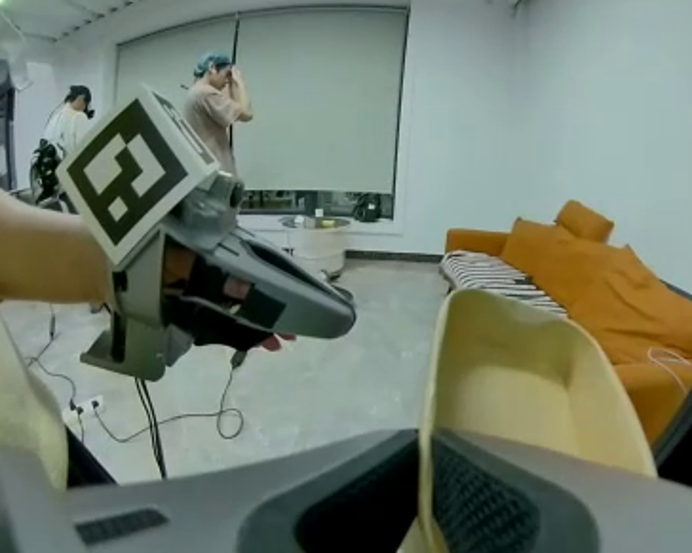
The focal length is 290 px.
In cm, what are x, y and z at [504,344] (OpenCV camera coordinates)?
(10.0, 4.5, 16.0)

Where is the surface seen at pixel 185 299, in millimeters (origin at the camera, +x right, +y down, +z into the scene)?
(-101, 13, 177)

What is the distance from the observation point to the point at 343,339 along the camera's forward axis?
158.1cm

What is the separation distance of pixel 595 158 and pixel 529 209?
0.70 metres

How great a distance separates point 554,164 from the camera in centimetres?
144.0

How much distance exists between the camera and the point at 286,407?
113.0 cm

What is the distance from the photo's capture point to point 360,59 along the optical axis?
2370 millimetres

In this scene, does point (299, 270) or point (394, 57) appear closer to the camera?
point (299, 270)

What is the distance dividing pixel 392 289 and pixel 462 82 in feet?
6.54

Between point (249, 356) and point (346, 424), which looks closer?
point (346, 424)

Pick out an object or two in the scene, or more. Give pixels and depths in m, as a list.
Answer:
- container [538,377]: 0.146 m

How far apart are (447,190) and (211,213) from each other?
2663 mm

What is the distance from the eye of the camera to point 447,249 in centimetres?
189.8

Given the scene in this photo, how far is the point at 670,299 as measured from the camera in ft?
1.72

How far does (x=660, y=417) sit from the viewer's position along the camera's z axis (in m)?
0.39

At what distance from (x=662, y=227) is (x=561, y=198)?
0.77 m

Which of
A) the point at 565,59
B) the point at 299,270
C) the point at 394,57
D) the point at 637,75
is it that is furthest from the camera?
the point at 394,57

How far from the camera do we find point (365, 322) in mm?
1751
